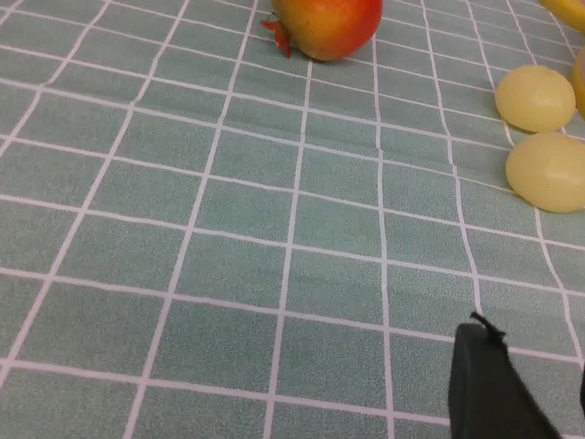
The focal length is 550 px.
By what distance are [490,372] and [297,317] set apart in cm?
15.1

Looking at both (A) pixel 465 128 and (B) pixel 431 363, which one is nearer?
(B) pixel 431 363

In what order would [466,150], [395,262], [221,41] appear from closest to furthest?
[395,262] → [466,150] → [221,41]

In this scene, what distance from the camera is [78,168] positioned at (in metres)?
0.275

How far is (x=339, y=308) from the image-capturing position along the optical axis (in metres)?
0.246

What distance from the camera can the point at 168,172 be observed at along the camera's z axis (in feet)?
0.935

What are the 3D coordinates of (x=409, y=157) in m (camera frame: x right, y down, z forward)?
(0.072, -0.038, 0.334)

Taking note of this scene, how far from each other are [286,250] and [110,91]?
0.144 metres

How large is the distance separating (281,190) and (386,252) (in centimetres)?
6.4

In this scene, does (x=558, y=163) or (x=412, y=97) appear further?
(x=412, y=97)

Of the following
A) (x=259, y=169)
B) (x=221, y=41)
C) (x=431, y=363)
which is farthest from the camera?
(x=221, y=41)

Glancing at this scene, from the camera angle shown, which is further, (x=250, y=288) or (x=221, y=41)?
(x=221, y=41)

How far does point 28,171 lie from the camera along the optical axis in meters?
0.268

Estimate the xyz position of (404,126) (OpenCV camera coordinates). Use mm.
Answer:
(73, -61, 357)

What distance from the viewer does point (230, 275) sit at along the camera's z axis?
24.7cm

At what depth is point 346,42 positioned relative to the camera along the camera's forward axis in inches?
14.33

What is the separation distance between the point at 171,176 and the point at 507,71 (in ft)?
0.991

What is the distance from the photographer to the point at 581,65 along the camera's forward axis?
43.6cm

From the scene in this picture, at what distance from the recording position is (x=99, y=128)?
11.71 inches

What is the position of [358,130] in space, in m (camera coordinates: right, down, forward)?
(0.041, -0.056, 0.343)

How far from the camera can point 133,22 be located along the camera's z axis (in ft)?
1.238

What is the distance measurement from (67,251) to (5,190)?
0.046 metres

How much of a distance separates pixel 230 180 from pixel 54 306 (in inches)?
4.17
